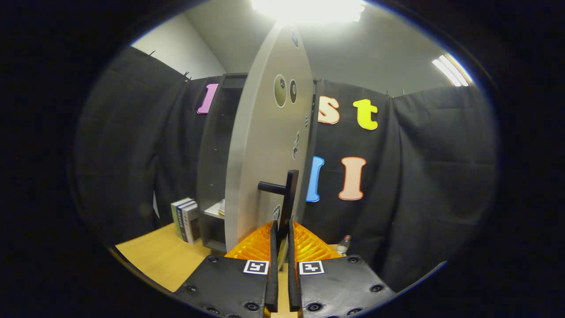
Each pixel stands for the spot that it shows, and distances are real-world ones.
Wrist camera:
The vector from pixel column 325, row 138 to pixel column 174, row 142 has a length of one hundred ten centimetres.
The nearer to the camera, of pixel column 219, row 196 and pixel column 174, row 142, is pixel column 219, row 196.
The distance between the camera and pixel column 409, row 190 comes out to sixty-five centimetres.
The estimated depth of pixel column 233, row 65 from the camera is one hundred eighty-four centimetres.
